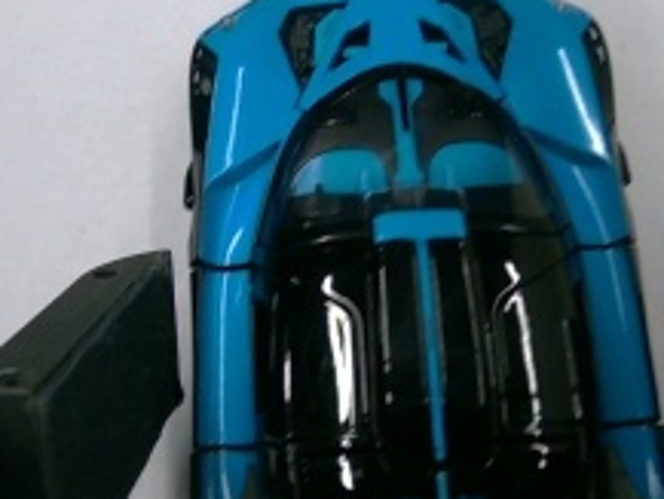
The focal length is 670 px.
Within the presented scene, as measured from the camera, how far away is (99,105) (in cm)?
13.5

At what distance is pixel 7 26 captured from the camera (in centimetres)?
14.2

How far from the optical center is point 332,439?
0.229 feet

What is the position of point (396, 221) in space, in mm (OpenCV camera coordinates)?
(9, -4, 89)

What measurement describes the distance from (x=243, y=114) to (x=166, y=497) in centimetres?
6.2

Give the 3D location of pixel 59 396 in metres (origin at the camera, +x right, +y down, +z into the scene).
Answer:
(-0.025, 0.014, 0.063)

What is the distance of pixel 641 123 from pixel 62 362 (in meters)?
0.111

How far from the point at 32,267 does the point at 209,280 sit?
0.051 meters

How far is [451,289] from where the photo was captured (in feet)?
0.259

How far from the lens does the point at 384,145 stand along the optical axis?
0.099m

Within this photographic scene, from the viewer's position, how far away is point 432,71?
0.104 metres

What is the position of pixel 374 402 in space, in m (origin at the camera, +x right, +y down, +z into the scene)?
(0.005, 0.016, 0.070)

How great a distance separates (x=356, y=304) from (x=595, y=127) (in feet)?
0.165

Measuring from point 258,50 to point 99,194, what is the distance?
4.4 cm

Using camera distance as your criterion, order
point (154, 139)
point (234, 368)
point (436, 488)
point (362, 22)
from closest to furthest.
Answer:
1. point (436, 488)
2. point (234, 368)
3. point (362, 22)
4. point (154, 139)

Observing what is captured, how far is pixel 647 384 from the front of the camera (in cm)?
8.6

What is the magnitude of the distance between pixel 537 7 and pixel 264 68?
0.153 feet

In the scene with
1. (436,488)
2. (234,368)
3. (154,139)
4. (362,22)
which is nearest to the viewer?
(436,488)

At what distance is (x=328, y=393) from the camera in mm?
71

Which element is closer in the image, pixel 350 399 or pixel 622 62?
pixel 350 399

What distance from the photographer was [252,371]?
8.8cm

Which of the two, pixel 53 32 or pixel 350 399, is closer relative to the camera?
pixel 350 399

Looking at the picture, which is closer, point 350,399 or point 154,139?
point 350,399
